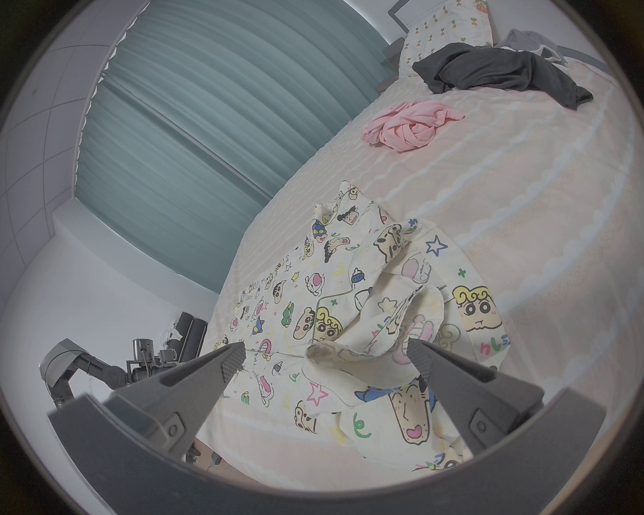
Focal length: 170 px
> Camera-to-pixel (240, 171) range?
Roughly 1287 mm.
> Pixel (235, 303): more than 1000 mm from the lens or not?
No.
> the depth at pixel (254, 277)?
Roughly 568 mm.
> Quick one: depth of pixel (432, 239)?
Roughly 162 mm.
